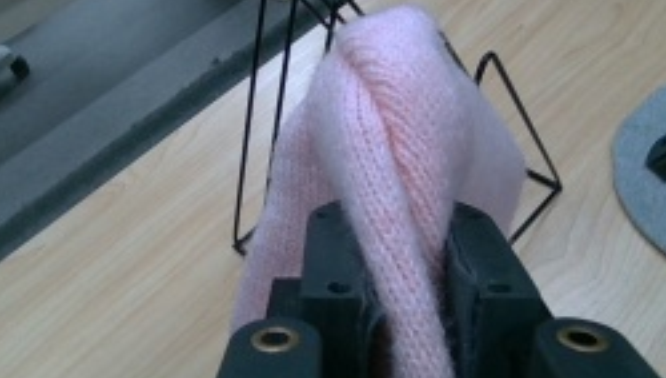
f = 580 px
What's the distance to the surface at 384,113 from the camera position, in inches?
Close to 3.8 inches.
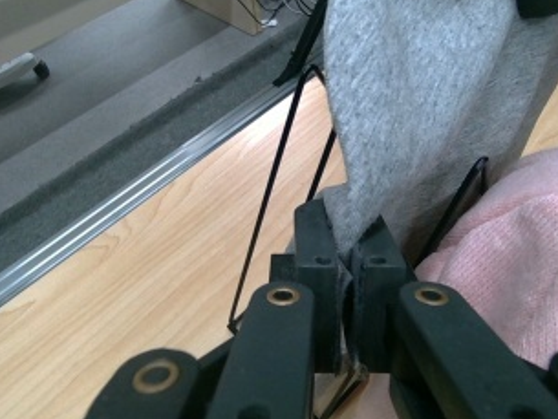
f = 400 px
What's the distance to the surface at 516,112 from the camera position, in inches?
Close to 6.2 inches.
